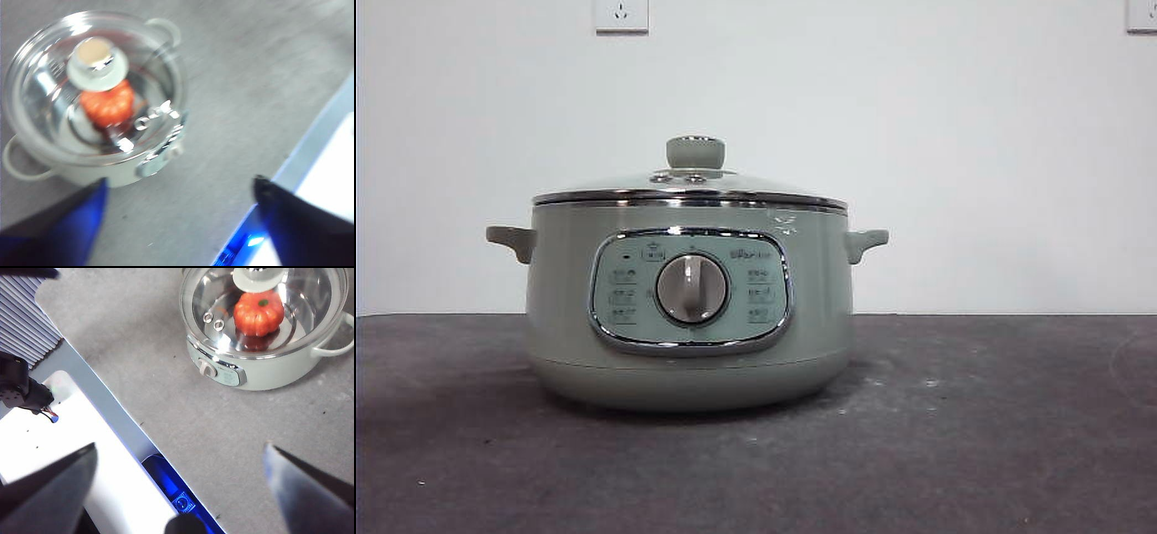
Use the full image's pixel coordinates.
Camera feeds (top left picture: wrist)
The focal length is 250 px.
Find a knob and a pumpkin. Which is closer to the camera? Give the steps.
Knob: at (97, 60), depth: about 29.6 cm
Pumpkin: at (108, 104), depth: about 38.6 cm
Compare the depths: 29.6 < 38.6
Answer: knob
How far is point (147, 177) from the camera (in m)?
0.44
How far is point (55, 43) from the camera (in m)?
0.37
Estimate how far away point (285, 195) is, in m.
0.10
